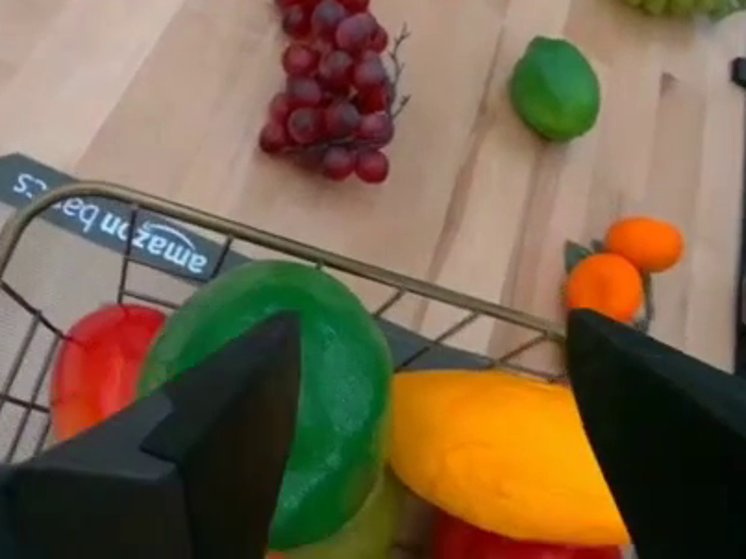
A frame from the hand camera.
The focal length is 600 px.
**To pick up the green fruit located at column 554, row 80, how wide is it across?
(1) 9.9 centimeters (2) 6.2 centimeters**
2

**What distance separates the yellow mango located at column 489, row 447 from the green fruit located at column 554, row 80?
(1) 13.8 centimeters (2) 25.0 centimeters**
2

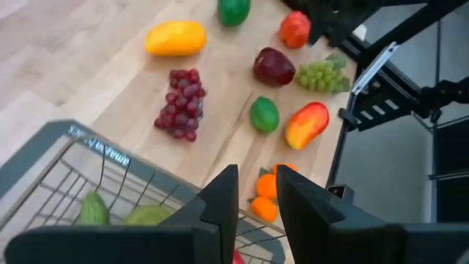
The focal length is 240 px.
**To pick up the dark red apple located at column 274, row 70, how wide is it across?
(1) 8.3 centimeters (2) 14.1 centimeters**
1

**What distance separates the cucumber located at column 93, row 212 from the dark red apple located at column 274, row 70?
(1) 20.4 centimeters (2) 37.8 centimeters (3) 70.1 centimeters (4) 11.0 centimeters**
2

